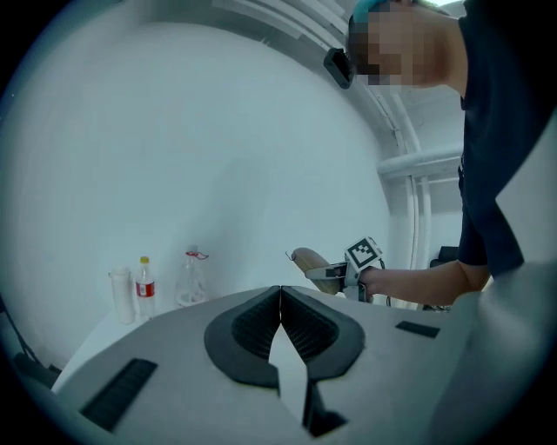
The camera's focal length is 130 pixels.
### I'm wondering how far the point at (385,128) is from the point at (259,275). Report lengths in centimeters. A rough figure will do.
273

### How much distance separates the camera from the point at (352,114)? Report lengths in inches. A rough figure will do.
46

